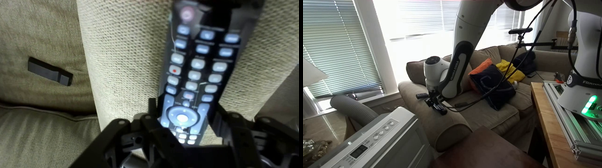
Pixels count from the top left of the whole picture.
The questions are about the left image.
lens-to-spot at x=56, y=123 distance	53.7 cm.
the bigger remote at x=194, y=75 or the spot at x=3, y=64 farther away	The spot at x=3, y=64.
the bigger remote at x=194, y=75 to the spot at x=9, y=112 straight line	67.5 cm.
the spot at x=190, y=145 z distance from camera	16.8 cm.
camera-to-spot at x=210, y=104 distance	13.5 cm.
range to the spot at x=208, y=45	10.7 cm.
